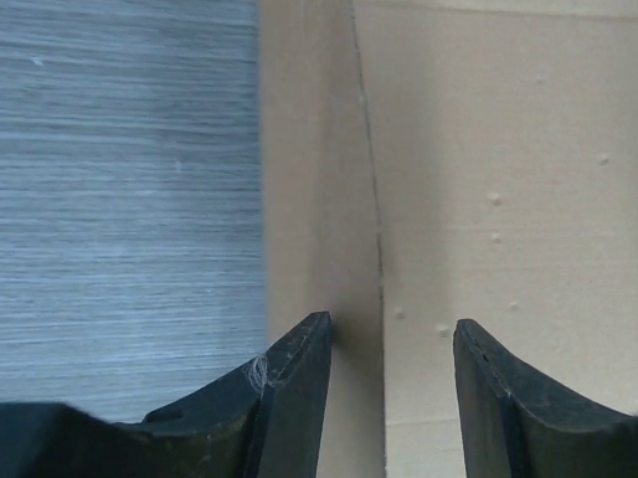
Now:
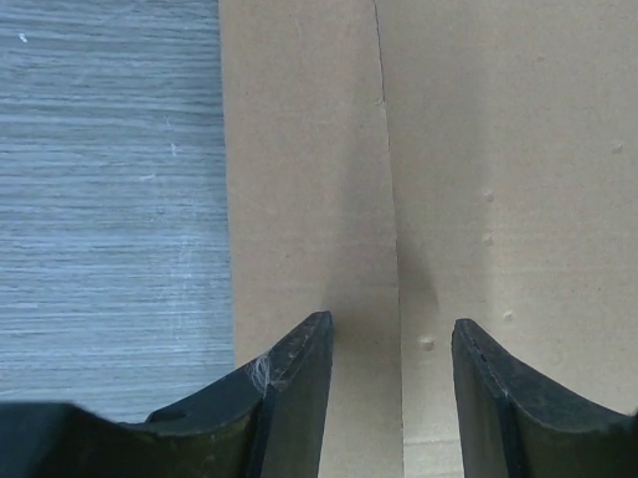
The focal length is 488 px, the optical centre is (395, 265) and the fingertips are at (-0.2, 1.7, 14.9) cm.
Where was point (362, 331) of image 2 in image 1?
[358, 331]
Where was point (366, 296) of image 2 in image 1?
[356, 293]
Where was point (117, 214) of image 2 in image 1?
[120, 226]
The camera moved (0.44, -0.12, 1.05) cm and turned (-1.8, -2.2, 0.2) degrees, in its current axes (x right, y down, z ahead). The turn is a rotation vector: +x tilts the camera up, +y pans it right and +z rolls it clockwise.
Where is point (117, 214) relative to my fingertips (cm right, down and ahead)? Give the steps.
In image 1: (120, 226)
Lens distortion: small
Corrected for the turn = (120, 226) rotated by (1.8, 2.2, -0.2) degrees = (143, 212)
Shift in x = 143 - 117 = 26 px
Pixels from centre = 143 - 395 = -252 px
Depth = (focal length · move right - pixels from centre · move ahead) / shift = (488 · 0.44 - (-252) · 1.05) / 26 = (214.72 - (-264.6)) / 26 = 479.32 / 26 = 18.4 cm
Right of the camera ≈ -10.6 cm
Down from the camera ≈ -2.0 cm
Offset = (right, down, depth) - fingertips = (-10.6, -2.0, 18.4) - (-0.2, 1.7, 14.9) = (-10.4, -3.7, 3.5) cm
Between the fingers? no
